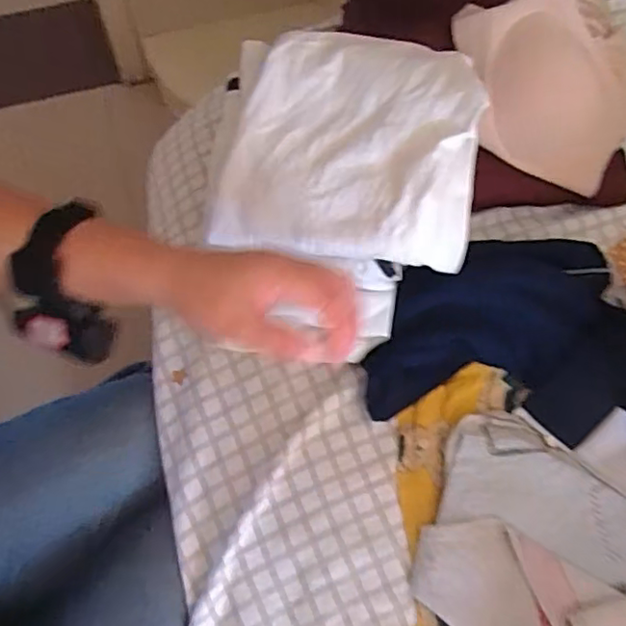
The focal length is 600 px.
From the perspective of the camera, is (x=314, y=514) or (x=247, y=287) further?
(x=314, y=514)

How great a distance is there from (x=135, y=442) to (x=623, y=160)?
0.577m

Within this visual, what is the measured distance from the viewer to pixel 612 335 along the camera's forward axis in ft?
1.718

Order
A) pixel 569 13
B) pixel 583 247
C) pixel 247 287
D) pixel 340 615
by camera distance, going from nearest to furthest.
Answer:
pixel 247 287 → pixel 340 615 → pixel 569 13 → pixel 583 247

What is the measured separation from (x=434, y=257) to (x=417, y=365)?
0.329 feet

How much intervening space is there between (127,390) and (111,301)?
215 mm

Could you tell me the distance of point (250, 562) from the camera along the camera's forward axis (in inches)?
19.53

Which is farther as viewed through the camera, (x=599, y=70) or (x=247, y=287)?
(x=599, y=70)

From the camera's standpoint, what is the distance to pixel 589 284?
582mm

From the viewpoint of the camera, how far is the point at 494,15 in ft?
1.865

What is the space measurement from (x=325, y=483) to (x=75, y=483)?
0.215 m

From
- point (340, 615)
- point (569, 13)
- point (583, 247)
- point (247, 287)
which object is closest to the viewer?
point (247, 287)

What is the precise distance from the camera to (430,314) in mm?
524

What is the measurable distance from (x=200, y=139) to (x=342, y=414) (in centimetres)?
32.6

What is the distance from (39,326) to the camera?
0.414 metres

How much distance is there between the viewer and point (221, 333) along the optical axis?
37.0 cm

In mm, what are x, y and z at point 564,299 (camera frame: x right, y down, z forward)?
(235, -13, 561)

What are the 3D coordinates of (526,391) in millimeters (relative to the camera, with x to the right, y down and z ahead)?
(199, 73, 561)

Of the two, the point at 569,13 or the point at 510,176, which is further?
the point at 510,176

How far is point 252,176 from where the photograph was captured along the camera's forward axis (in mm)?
512

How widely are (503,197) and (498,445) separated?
258 mm

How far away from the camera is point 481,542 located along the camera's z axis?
48.7 cm

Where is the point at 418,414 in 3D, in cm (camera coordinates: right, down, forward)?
(9.6, 9.2, 54.4)
